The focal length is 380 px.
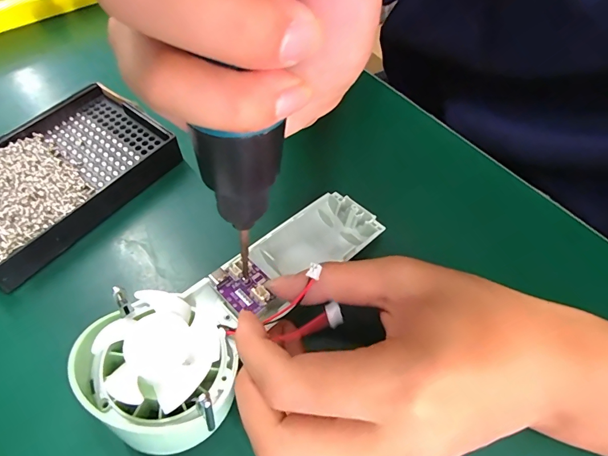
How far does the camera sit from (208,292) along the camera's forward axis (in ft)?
0.642

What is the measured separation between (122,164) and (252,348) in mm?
167

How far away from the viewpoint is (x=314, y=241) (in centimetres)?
23.3

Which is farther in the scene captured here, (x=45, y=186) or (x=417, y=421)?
(x=45, y=186)

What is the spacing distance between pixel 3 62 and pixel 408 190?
14.29 inches

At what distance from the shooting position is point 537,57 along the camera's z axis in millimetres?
254

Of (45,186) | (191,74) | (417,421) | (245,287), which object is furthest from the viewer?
(45,186)

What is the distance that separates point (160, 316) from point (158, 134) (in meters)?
0.151

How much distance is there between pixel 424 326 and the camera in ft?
0.464

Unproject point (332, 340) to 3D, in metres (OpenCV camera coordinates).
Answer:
(0.015, 0.060, 0.205)

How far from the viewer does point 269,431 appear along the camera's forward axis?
13.9 centimetres

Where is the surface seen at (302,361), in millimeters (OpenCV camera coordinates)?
(-1, 48, 135)

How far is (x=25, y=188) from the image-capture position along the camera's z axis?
216 mm

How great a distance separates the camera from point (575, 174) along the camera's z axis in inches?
10.39

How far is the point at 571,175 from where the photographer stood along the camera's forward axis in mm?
265

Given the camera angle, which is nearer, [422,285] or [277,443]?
[277,443]

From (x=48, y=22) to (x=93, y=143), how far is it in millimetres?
195

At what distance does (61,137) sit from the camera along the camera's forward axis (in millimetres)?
251

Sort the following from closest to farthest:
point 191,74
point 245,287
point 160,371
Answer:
1. point 191,74
2. point 160,371
3. point 245,287

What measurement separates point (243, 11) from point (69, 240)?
7.73 inches

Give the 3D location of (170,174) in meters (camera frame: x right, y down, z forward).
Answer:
(-0.094, -0.037, 0.258)

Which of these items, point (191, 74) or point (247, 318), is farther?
point (247, 318)
